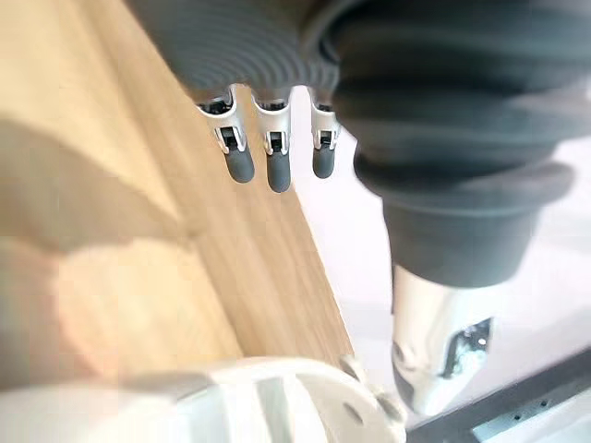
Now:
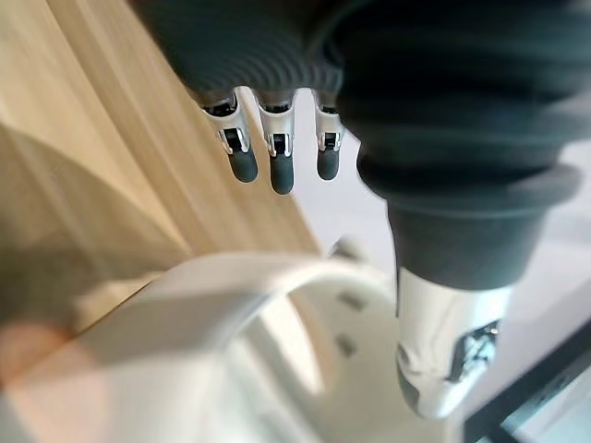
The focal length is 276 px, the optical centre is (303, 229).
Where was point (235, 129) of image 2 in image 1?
on the gripper
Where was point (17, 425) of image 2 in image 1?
out of view
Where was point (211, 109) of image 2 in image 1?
on the gripper
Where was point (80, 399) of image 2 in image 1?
out of view
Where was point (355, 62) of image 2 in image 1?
on the gripper
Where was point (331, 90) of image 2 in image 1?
on the gripper
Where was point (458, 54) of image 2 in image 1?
on the gripper
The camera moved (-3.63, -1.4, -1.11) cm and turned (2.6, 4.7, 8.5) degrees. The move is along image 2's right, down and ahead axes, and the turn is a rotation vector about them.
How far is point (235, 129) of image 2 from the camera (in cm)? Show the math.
Same point in image 1: it moves with the camera, so can't triangulate
Estimated depth ≈ 11.0 cm
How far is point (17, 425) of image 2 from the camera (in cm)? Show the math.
Same point in image 1: out of view, so can't triangulate
Estimated depth ≈ 8.6 cm
